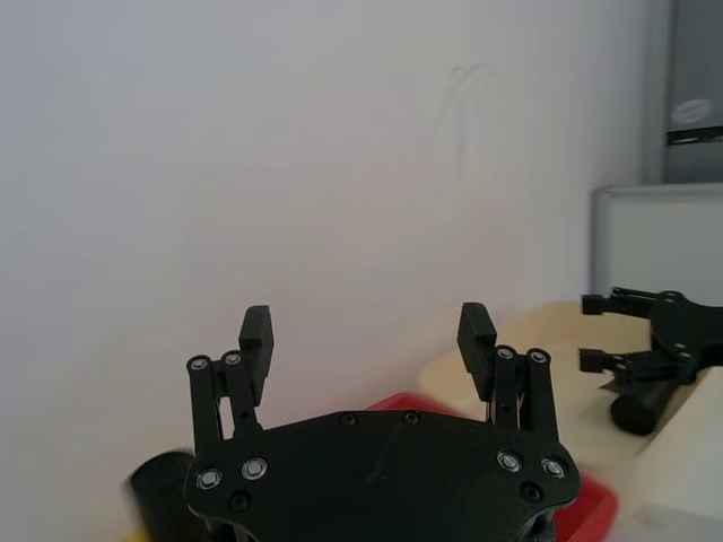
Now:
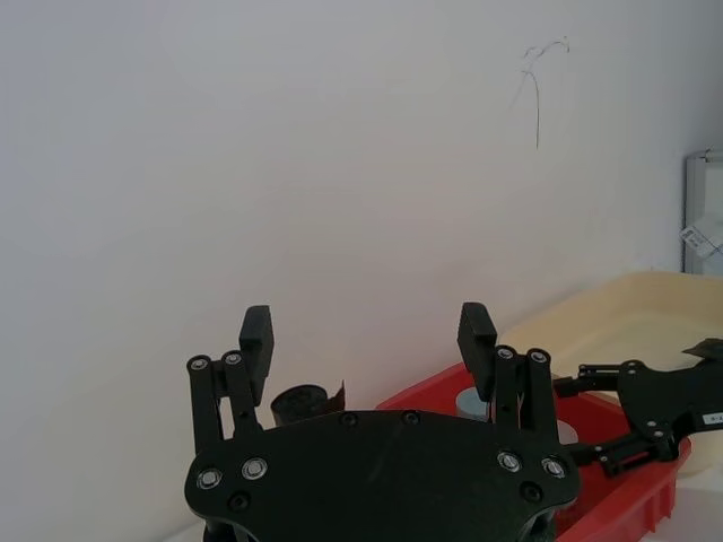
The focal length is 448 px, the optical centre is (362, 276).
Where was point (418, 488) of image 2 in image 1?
on the gripper
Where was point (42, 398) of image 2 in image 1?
out of view
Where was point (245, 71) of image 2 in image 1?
[126, 54]
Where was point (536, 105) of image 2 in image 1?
[460, 128]
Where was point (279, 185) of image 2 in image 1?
[167, 195]
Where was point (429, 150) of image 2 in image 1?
[348, 166]
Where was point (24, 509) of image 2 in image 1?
out of view
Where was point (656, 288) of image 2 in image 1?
[572, 319]
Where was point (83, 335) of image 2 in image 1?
out of view
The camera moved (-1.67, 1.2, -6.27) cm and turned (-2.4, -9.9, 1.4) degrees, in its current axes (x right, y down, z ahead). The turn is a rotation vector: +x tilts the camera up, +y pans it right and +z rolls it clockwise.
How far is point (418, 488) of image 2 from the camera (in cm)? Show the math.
Match in image 1: it moves with the camera, so can't triangulate
Depth by eye ≈ 9.6 cm
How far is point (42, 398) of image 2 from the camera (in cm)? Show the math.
Match in image 1: out of view, so can't triangulate
Depth by eye ≈ 40.1 cm
